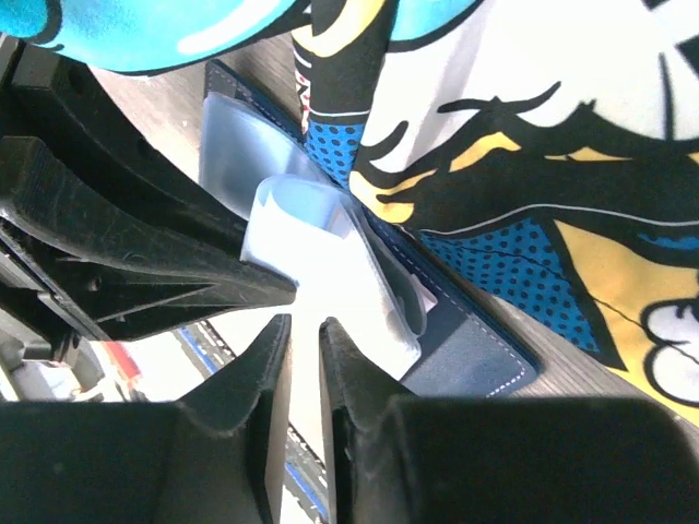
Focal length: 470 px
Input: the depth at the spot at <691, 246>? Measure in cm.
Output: Approx. 9.7 centimetres.
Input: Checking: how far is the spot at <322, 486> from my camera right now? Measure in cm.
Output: Approx. 34.8 centimetres.
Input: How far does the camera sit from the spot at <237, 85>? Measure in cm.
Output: Approx. 18.0 centimetres.
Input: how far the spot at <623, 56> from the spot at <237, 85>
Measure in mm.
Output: Approx. 139 millimetres.
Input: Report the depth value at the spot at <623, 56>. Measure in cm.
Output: Approx. 7.7 centimetres.
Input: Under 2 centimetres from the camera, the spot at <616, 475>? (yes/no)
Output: No.
